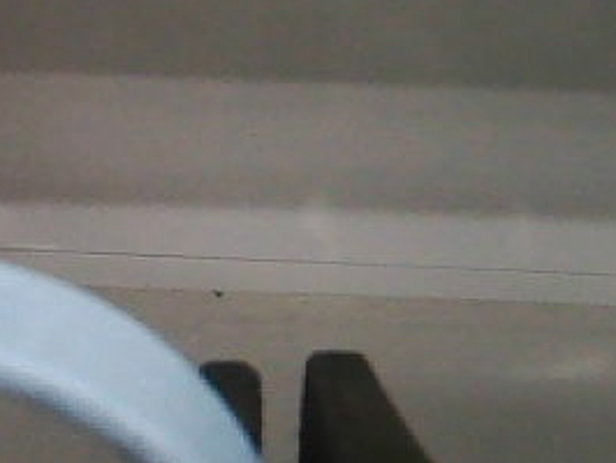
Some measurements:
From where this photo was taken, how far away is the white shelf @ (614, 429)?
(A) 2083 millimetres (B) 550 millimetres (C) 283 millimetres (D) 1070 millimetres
B
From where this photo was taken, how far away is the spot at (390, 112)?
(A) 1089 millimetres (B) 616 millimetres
B
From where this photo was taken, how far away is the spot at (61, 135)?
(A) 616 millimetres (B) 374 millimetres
A
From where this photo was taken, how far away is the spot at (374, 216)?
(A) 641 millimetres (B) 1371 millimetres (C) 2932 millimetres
A
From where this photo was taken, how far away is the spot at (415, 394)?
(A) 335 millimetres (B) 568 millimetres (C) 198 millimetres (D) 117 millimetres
B
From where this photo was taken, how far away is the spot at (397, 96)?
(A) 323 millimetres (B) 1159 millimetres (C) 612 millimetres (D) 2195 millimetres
C
